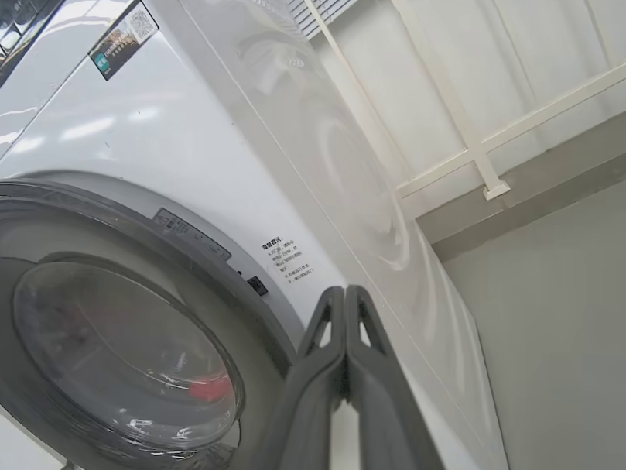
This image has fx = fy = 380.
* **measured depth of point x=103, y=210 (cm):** 30.9
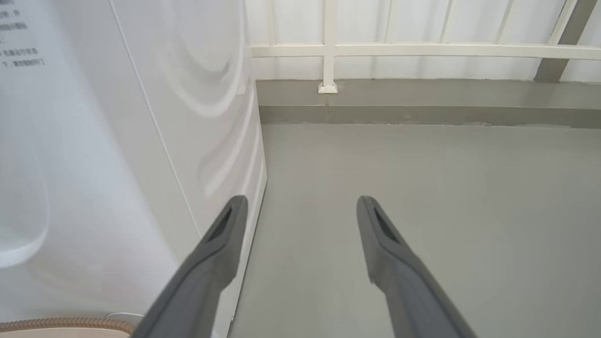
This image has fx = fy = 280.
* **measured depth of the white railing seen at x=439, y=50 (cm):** 89.3
